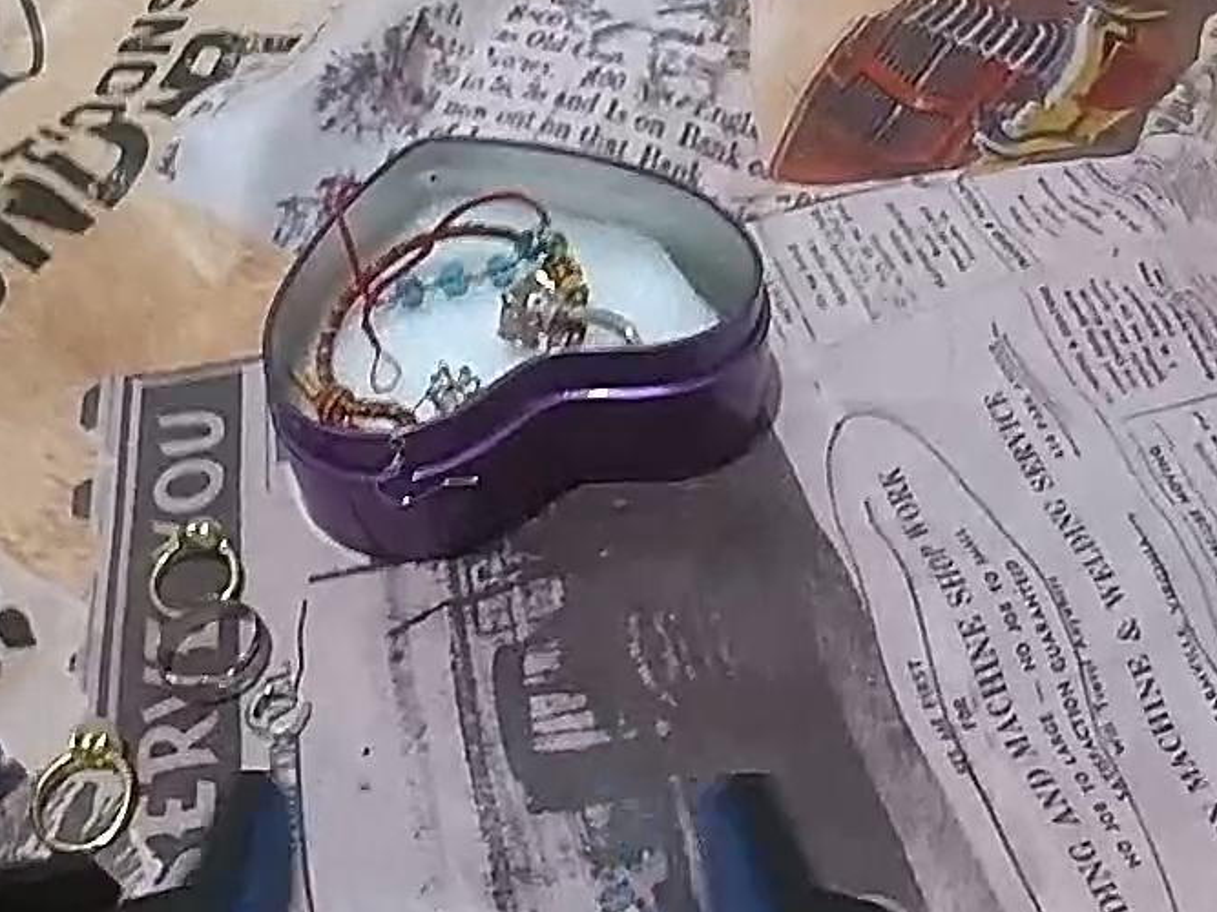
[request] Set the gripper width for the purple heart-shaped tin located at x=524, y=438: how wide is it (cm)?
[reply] 10.1 centimeters.
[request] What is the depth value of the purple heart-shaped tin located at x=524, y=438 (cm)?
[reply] 20.9 centimeters.
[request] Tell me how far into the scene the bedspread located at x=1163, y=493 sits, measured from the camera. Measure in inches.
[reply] 7.7 inches.
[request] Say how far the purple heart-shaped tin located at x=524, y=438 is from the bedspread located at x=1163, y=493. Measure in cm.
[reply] 12.9 centimeters.
